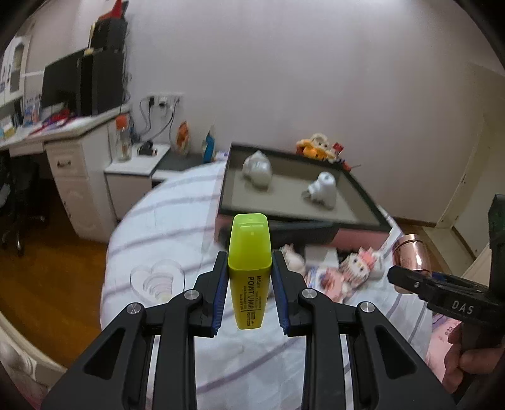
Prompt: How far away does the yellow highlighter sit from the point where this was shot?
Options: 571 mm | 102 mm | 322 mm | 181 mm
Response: 102 mm

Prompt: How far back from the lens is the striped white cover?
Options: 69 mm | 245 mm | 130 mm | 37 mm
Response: 130 mm

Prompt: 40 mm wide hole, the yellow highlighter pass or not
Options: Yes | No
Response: Yes

